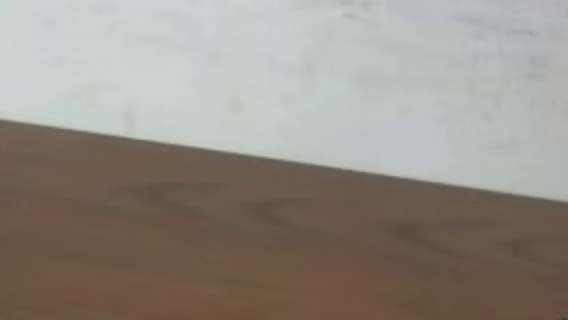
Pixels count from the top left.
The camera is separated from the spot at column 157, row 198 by 52 centimeters.
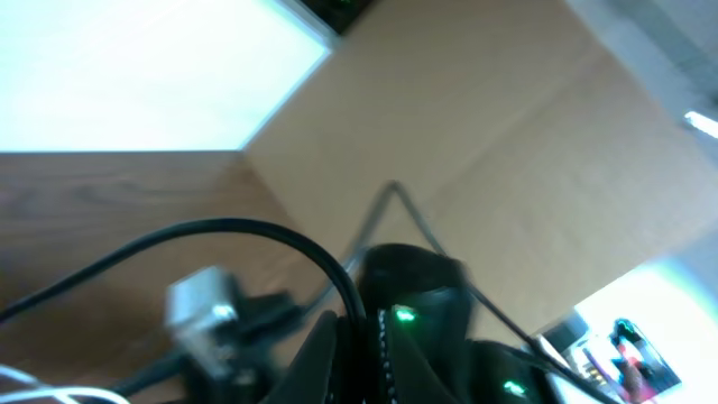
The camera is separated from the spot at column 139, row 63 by 50 centimeters.
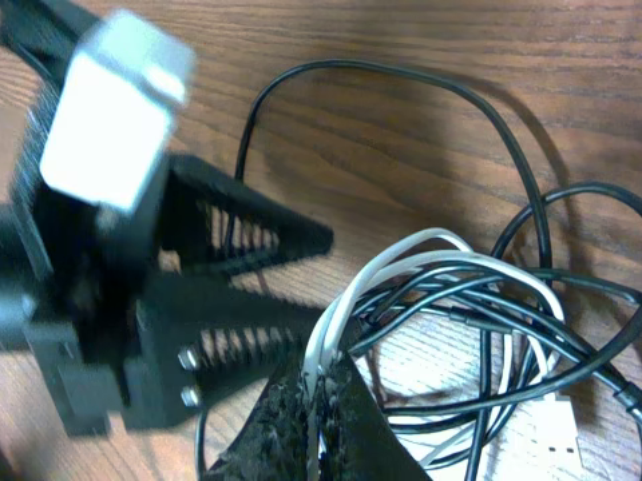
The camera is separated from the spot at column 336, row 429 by 7 centimeters.
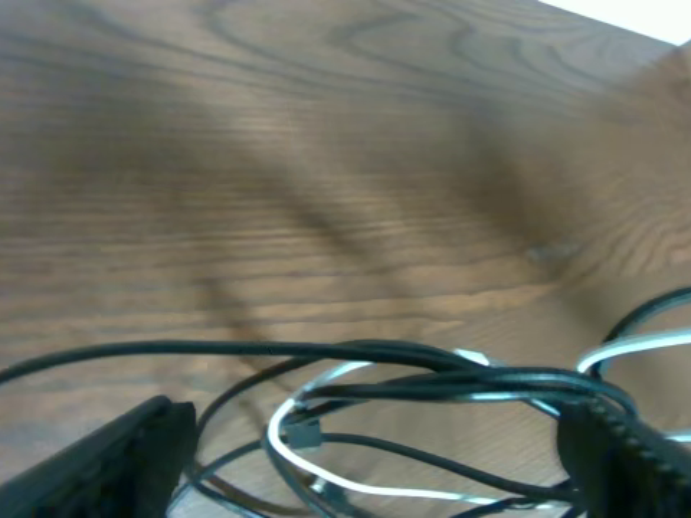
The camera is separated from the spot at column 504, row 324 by 39 centimeters.
